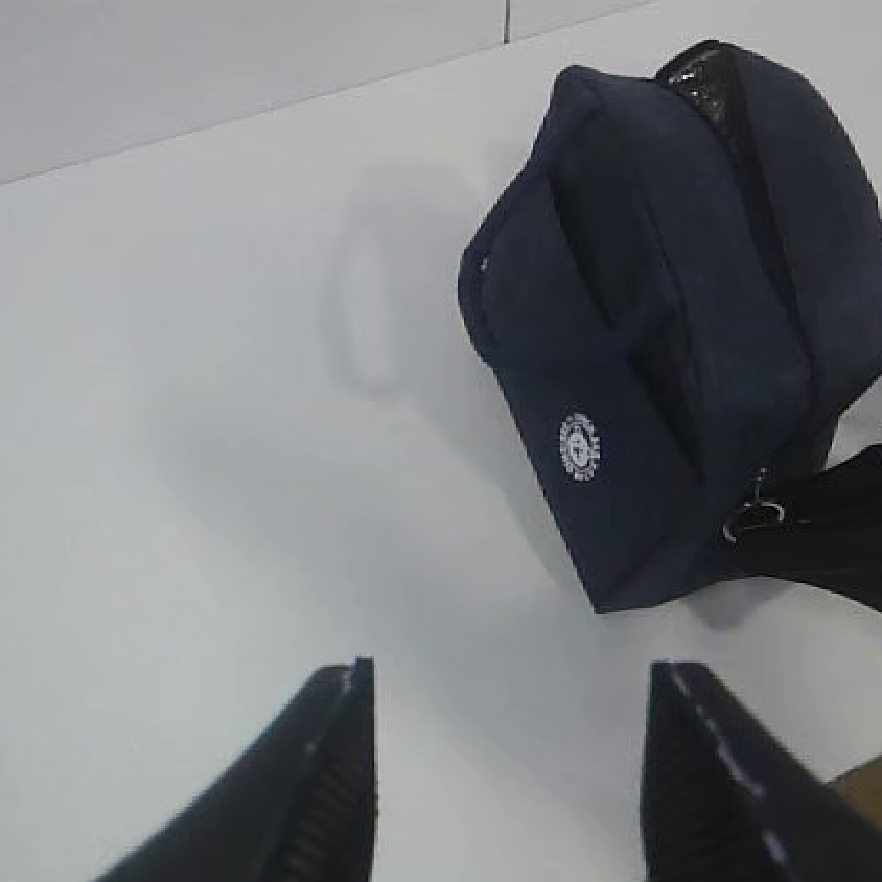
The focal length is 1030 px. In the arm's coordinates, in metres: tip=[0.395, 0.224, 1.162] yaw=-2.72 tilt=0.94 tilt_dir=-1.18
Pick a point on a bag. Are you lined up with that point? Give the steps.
Bag: pixel (682, 356)
Where the gripper would land if lowered straight down: below the picture
Offset right in the picture ≈ 0.086 m
Offset up in the picture ≈ 0.238 m
Picture right, in the arm's axes = (cos(yaw), sin(yaw)) = (cos(-2.72), sin(-2.72)) = (-0.912, -0.409)
Picture up, in the arm's axes = (-sin(yaw), cos(yaw)) = (0.409, -0.912)
Move = offset right * picture right + offset up * picture up = 0.086 * (-0.912, -0.409) + 0.238 * (0.409, -0.912) = (0.019, -0.252) m
New position = tip + move = (0.395, 0.224) + (0.019, -0.252) = (0.414, -0.028) m
Distance to move = sqrt(0.019^2 + (-0.252)^2) = 0.253 m
Lined up (within 0.02 m)? 0.253 >= 0.02, so no
